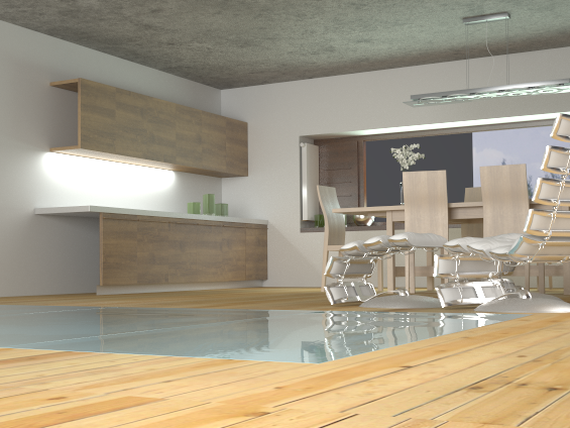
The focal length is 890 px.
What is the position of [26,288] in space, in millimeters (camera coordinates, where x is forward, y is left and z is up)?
(8029, 2345, -673)

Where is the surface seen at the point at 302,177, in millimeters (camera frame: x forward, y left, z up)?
(10661, -201, 437)

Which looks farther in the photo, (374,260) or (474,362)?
(374,260)

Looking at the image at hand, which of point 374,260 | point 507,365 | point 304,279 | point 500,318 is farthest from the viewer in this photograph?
point 304,279

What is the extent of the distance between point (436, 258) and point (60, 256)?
4.59m

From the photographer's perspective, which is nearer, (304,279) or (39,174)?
(39,174)

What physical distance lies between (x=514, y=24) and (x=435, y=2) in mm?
1130

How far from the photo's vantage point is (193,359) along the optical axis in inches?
92.9

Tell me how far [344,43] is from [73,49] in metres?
2.68

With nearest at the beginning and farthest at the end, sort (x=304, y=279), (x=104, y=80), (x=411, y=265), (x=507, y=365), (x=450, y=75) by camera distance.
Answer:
1. (x=507, y=365)
2. (x=411, y=265)
3. (x=104, y=80)
4. (x=450, y=75)
5. (x=304, y=279)

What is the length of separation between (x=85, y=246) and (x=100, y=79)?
173cm

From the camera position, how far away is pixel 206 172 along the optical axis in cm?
1038

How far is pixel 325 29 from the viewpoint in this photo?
8412mm

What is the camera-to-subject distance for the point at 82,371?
82.7 inches

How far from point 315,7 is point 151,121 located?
7.76 feet

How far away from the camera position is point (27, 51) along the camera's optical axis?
8168 mm

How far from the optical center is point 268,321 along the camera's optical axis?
398 centimetres

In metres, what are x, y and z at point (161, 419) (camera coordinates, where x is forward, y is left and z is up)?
(1.44, 0.20, -0.33)

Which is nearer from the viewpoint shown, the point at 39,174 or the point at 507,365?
the point at 507,365

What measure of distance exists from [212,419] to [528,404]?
1.85 ft

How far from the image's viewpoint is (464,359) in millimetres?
2322

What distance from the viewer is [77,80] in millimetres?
8257

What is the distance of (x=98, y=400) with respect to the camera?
1.65 metres
